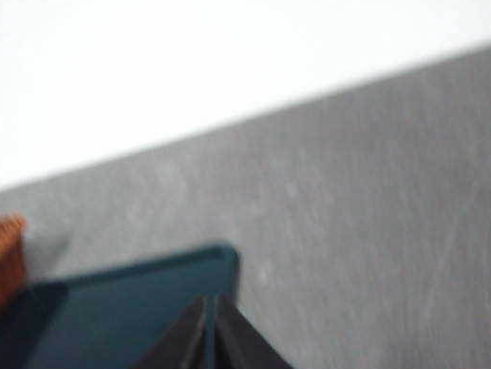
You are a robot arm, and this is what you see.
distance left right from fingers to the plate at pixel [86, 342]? 0.106 m left or so.
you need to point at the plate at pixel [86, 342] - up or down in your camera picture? Needs to go down.
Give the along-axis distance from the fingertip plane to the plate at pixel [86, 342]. I'd say 0.204 m.
